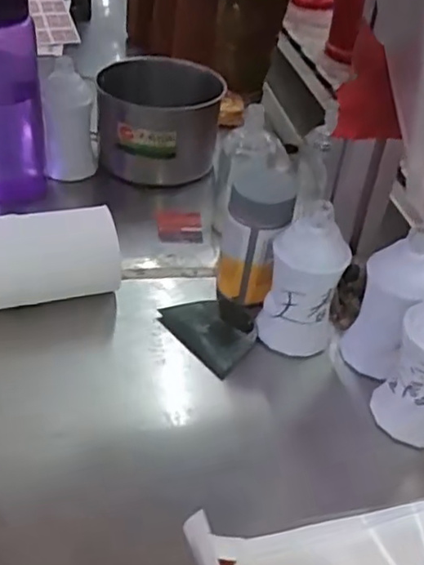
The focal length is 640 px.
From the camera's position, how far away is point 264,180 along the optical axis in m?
0.501

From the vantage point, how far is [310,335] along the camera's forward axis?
50.6 cm

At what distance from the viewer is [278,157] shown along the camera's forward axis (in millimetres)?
603

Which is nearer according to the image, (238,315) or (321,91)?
(238,315)

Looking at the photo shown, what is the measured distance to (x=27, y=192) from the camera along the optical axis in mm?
671

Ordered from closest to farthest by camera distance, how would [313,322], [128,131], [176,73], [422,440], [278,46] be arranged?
[422,440]
[313,322]
[128,131]
[176,73]
[278,46]

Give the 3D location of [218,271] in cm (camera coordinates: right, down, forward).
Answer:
(0.5, -0.9, 57.7)

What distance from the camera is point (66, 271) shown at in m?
0.529

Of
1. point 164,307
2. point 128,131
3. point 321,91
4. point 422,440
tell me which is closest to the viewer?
point 422,440

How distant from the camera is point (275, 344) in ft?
1.678

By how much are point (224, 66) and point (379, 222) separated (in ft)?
1.426

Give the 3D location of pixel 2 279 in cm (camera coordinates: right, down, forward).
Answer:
(-17.0, -0.2, 51.2)

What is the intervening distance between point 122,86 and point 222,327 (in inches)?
14.97

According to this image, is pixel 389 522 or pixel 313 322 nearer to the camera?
pixel 389 522

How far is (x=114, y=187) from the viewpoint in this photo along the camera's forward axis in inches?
27.72

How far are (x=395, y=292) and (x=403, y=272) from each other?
16 mm

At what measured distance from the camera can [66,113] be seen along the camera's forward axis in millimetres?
620

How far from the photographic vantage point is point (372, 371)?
498 millimetres

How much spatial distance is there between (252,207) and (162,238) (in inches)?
6.10

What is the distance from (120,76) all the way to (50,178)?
0.170m

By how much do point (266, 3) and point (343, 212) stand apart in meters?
0.408

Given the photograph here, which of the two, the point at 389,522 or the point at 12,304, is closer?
the point at 389,522

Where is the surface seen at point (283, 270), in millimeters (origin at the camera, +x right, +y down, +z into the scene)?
(52, -8, 481)
